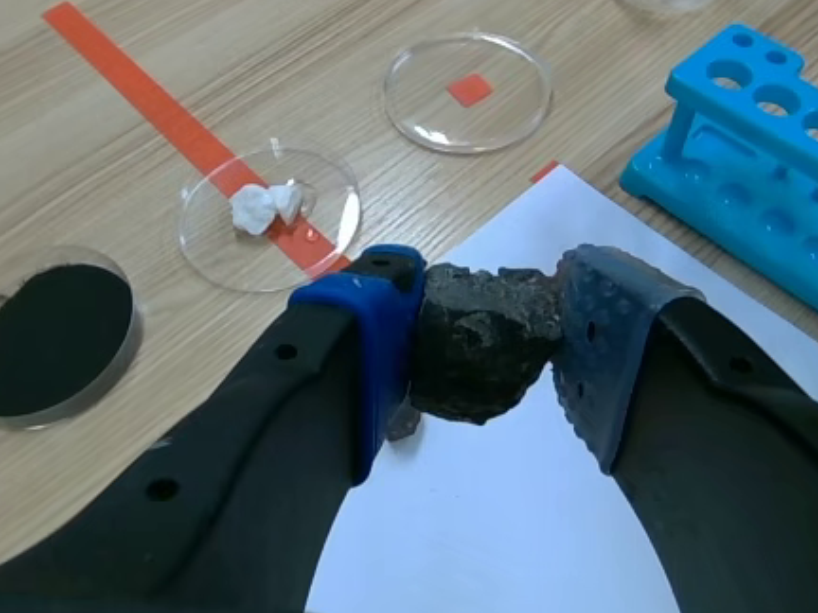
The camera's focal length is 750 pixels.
Compute the depth of the white paper sheet seen at [489, 579] in camera coordinates.
Answer:
268 millimetres
distance from camera to the dark rough mineral seen at [489, 333]?
Answer:
142 millimetres
Tell me how far into the scene the blue tube rack seen at [767, 197] sits, measured from the camera.
Answer:
337 millimetres
